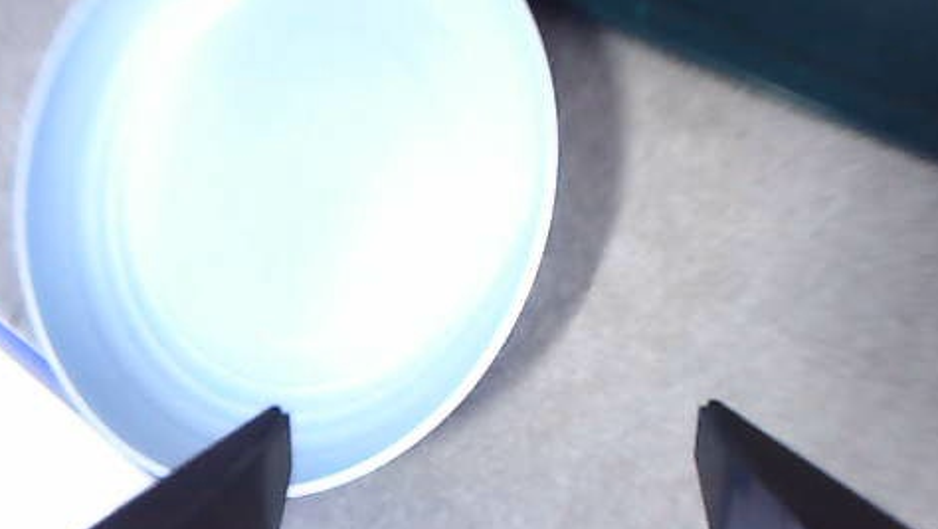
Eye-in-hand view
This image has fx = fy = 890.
> Sideways adjustment for the plate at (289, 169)?
Left 7.0 centimetres.
